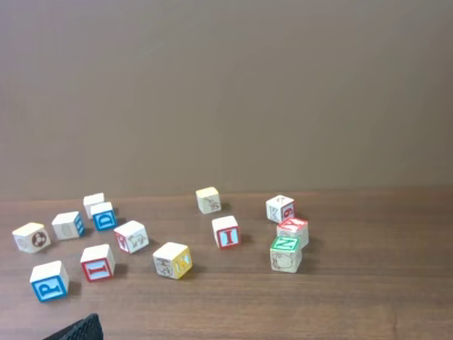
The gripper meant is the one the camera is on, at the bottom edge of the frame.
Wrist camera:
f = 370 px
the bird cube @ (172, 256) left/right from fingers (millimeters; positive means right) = -126
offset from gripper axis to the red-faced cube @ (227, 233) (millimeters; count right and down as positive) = (-71, 163)
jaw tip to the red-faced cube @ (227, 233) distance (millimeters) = 389
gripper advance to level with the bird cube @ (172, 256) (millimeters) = 286
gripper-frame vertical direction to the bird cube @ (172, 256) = down
